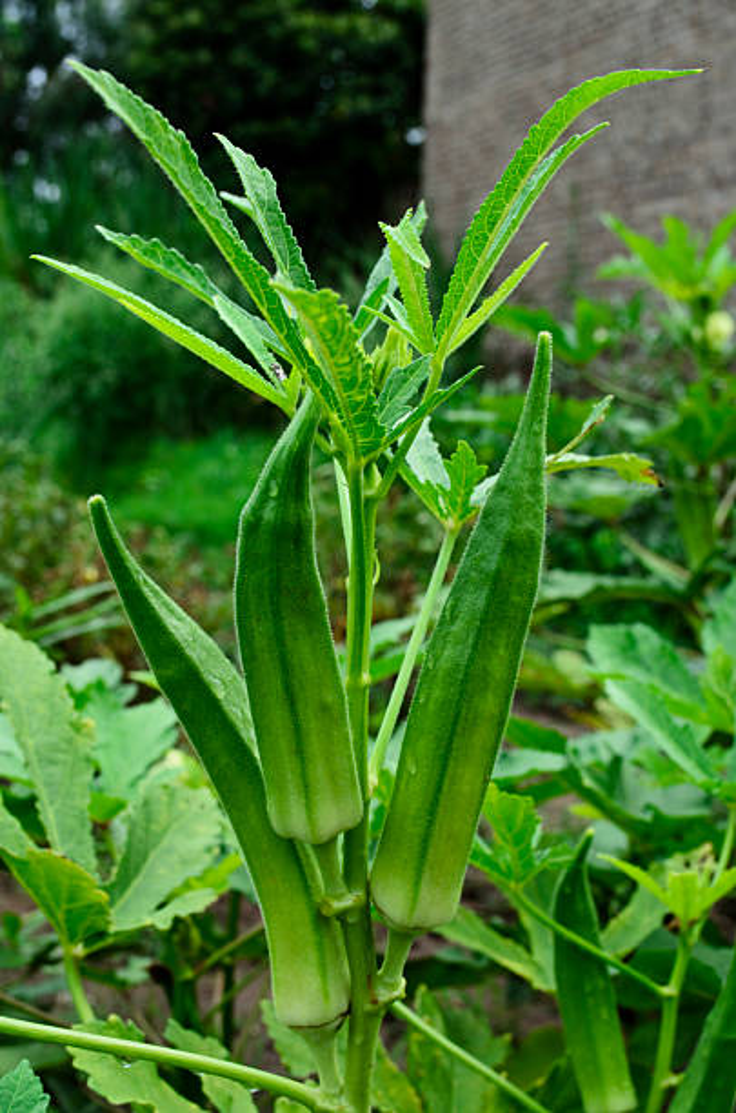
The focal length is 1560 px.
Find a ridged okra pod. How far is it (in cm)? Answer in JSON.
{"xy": [464, 688], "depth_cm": 38.3}
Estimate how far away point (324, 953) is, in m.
0.379
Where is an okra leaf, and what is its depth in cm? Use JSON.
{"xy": [195, 197], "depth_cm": 35.3}
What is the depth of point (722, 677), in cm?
56.0
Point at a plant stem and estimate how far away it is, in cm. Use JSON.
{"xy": [360, 835], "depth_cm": 38.7}
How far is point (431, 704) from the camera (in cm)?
38.5
